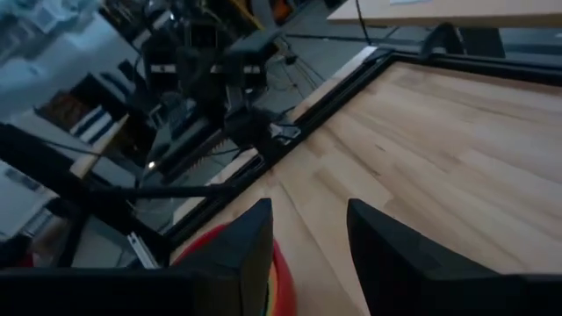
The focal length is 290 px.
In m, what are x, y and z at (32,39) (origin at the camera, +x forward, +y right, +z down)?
(3.551, -3.176, -1.534)

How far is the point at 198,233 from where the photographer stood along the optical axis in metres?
0.69

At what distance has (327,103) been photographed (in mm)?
721

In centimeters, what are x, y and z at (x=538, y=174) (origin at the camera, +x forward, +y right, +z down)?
(31.9, 29.5, 1.7)

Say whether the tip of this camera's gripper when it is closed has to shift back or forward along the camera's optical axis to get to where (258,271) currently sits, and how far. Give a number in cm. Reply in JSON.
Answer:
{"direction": "back", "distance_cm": 3.6}

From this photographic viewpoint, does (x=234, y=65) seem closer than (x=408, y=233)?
No

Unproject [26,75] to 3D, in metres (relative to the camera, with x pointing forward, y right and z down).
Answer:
(3.611, -3.301, -1.083)

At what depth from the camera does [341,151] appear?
570 millimetres

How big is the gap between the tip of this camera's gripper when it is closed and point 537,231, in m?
0.31

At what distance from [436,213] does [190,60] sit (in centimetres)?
40.2

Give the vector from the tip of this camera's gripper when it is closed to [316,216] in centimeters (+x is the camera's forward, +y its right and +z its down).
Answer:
(38.0, 5.1, 8.1)

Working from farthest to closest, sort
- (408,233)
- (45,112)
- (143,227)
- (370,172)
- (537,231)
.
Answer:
(45,112) > (143,227) > (370,172) > (537,231) > (408,233)

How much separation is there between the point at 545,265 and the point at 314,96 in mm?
638

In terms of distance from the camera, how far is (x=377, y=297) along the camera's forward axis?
78 mm

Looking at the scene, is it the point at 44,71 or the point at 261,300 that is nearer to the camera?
the point at 261,300

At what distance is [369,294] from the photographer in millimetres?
83

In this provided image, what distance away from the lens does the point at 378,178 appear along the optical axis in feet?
1.51

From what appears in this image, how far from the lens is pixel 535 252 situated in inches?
10.76

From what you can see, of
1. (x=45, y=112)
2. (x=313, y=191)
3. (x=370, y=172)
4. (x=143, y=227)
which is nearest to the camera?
(x=370, y=172)

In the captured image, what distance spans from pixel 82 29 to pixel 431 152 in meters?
4.67

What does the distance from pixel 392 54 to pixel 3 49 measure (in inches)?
189.50

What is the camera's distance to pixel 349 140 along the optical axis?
0.58 m

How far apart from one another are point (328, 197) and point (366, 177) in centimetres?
7.5

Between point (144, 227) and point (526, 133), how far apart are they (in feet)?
2.46

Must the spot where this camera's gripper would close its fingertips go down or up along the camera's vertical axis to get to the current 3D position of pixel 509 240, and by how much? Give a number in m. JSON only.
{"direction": "down", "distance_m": 0.067}

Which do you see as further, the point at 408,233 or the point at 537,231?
the point at 537,231

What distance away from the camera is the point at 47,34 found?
141.39 inches
